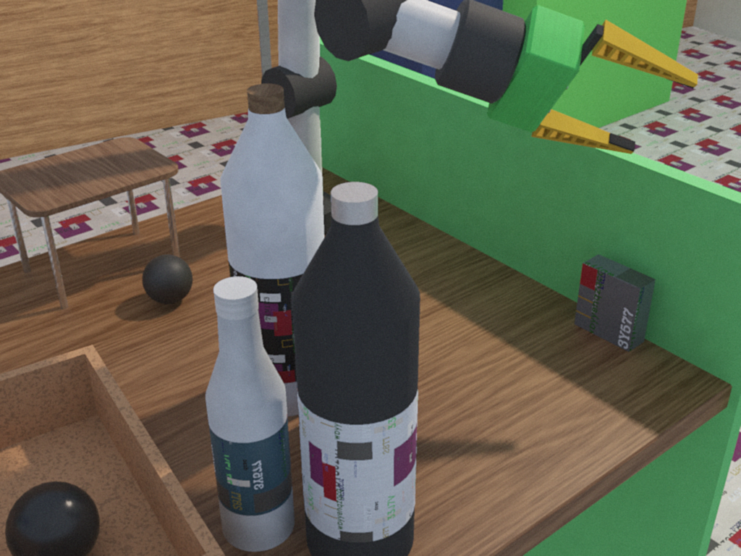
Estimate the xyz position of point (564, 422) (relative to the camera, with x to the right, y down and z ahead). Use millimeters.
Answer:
(184, 137, 857)

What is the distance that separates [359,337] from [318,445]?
0.105 metres

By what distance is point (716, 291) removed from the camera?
0.881 meters

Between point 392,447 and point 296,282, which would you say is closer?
point 392,447

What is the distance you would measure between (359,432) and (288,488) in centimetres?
12.4

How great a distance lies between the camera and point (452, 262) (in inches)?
43.95

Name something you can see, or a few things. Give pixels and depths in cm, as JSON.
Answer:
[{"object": "bottle", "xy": [357, 385], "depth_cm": 60.3}]

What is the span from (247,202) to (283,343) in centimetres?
14.4

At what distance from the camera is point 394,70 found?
1.159 metres

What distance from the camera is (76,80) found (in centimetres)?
289.5

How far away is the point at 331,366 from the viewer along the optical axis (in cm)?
59.8

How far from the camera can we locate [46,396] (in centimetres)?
82.7

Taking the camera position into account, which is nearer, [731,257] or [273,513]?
[273,513]

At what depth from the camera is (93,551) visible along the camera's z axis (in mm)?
722

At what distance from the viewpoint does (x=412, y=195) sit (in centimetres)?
121.2

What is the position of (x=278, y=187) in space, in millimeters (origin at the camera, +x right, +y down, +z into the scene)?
(-76, -75, 747)

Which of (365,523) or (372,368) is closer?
(372,368)

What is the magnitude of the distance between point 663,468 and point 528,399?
239 millimetres
